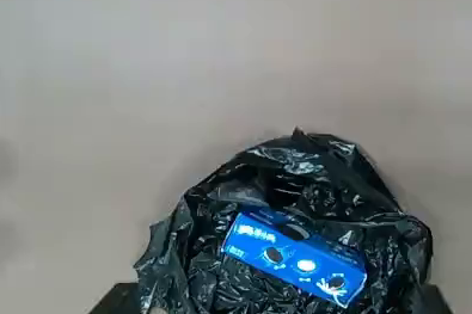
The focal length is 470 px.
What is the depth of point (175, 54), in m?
0.582
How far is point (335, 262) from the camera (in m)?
0.567
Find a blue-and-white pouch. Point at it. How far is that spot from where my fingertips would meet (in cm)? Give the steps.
Where the fingertips would meet: pixel (279, 291), depth ≈ 15.6 cm
Blue-and-white pouch: pixel (295, 257), depth ≈ 56.3 cm
Ahead = object depth - fingertip depth = 56.3 - 15.6 = 40.7 cm
Right of the fingertips ≈ -0.2 cm
Down from the fingertips ≈ 9.0 cm
Distance = √(ahead² + right² + down²) = √(40.7² + (-0.2)² + 9.0²) = 41.7 cm
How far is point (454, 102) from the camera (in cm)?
59.8
